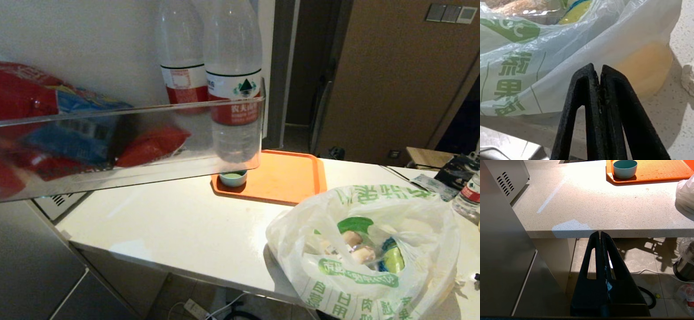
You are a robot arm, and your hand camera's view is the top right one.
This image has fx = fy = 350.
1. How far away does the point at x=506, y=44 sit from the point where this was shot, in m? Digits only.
0.328
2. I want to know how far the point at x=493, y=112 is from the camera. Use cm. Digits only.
30.1
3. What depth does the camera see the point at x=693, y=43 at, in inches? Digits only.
19.6
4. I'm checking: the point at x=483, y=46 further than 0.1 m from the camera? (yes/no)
yes
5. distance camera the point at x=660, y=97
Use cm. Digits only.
42.4
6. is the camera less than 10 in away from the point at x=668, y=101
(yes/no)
no
